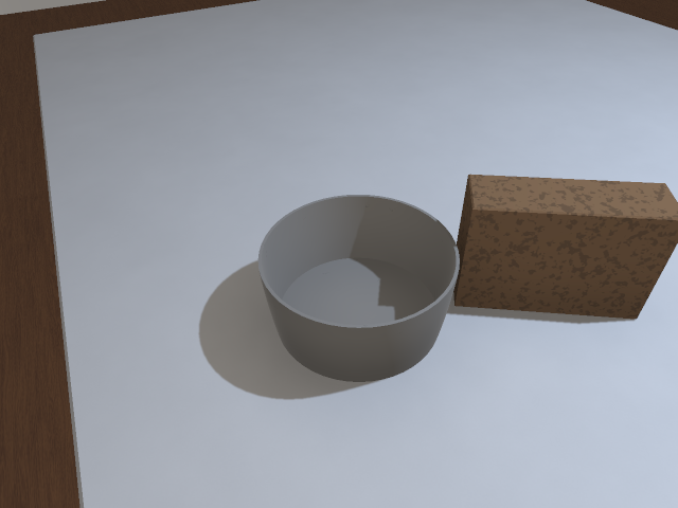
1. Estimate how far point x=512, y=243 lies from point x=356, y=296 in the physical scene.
9.0 cm.
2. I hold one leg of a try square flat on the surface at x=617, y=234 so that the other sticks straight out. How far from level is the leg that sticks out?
0 degrees.
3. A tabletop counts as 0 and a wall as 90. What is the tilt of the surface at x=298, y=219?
87 degrees.
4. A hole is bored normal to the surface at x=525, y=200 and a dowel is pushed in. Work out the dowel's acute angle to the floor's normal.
0 degrees.
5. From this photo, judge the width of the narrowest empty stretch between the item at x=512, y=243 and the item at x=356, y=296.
0.5 cm.
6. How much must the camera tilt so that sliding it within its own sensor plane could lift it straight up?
41 degrees.
